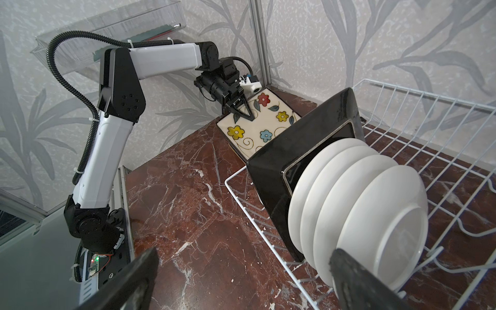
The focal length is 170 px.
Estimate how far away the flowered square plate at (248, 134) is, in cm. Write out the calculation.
Physical span: about 21.0 cm
Edge pixels: (230, 142), (283, 101)
Span in pixels = sqrt((283 - 230)^2 + (142 - 101)^2) = 67 px
Distance from the camera = focal length * physical span / span in pixels = 170 * 21.0 / 67 = 53.3 cm
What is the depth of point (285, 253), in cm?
35.1
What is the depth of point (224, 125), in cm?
51.6
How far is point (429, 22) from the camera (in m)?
0.347
